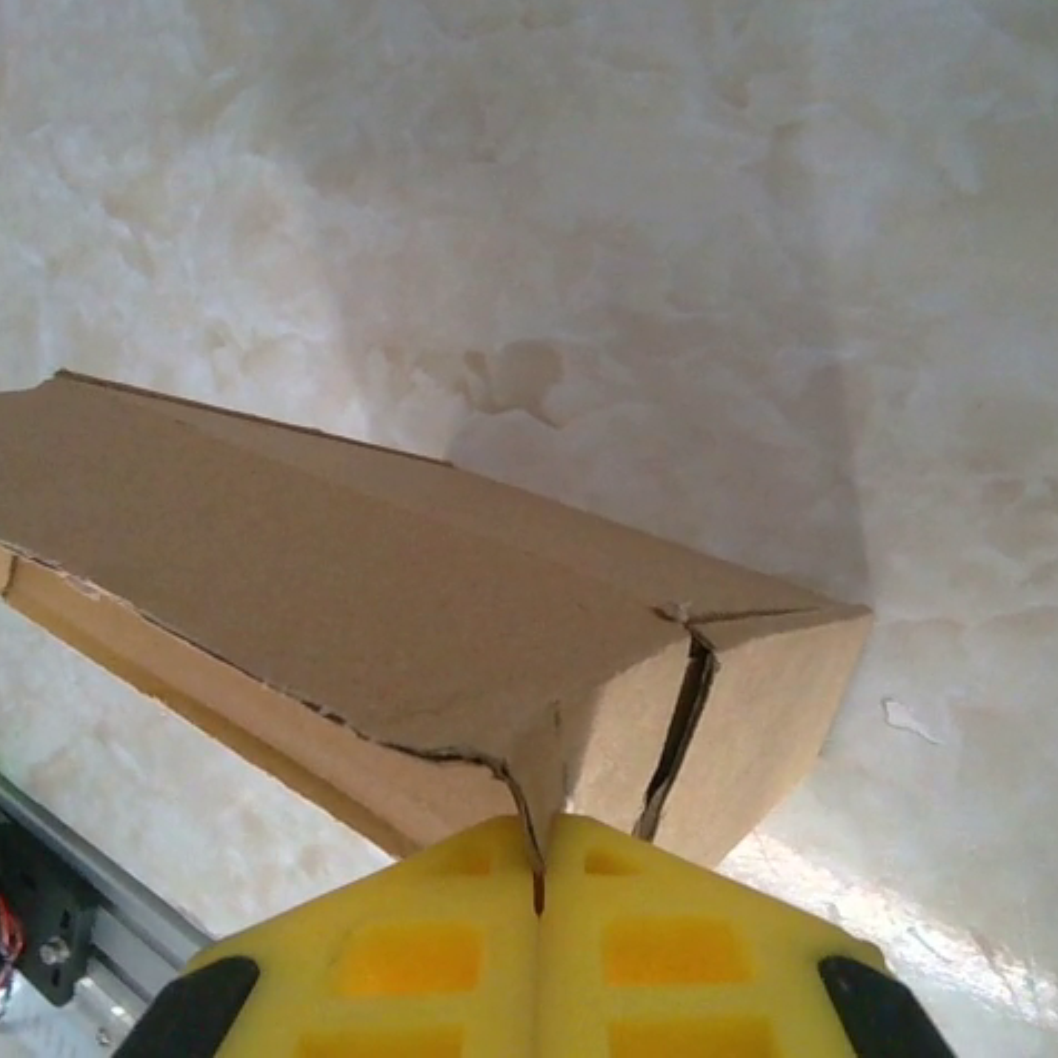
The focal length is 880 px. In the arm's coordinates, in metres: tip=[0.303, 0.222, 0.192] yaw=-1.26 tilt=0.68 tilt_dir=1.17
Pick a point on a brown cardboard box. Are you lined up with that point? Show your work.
Brown cardboard box: at (432, 645)
Where the gripper would land if it went straight down: (807, 675)
Error right in the image ≈ -0.012 m
Error up in the image ≈ 0.023 m
Image right, in the arm's axes = (cos(yaw), sin(yaw)) = (cos(-1.26), sin(-1.26)) = (0.306, -0.952)
Image up, in the arm's axes = (-sin(yaw), cos(yaw)) = (0.952, 0.306)
Move = error right × image right + error up × image up = -0.012 × (0.306, -0.952) + 0.023 × (0.952, 0.306) = (0.018, 0.018) m
New position = tip + move = (0.303, 0.222) + (0.018, 0.018) = (0.321, 0.240) m
Distance to move = √(0.018² + 0.018²) = 0.025 m
Lined up (within 0.02 m)? 0.025 ≥ 0.02, so no
